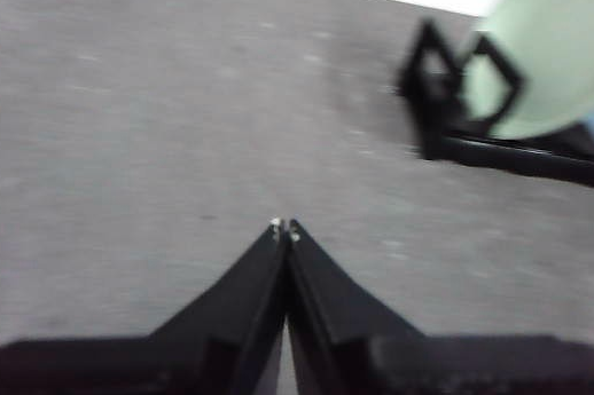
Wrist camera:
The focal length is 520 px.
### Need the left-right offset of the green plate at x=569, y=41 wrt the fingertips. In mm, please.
right 233

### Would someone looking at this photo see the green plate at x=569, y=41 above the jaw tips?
yes

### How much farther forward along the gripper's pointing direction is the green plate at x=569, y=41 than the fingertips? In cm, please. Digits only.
31.4

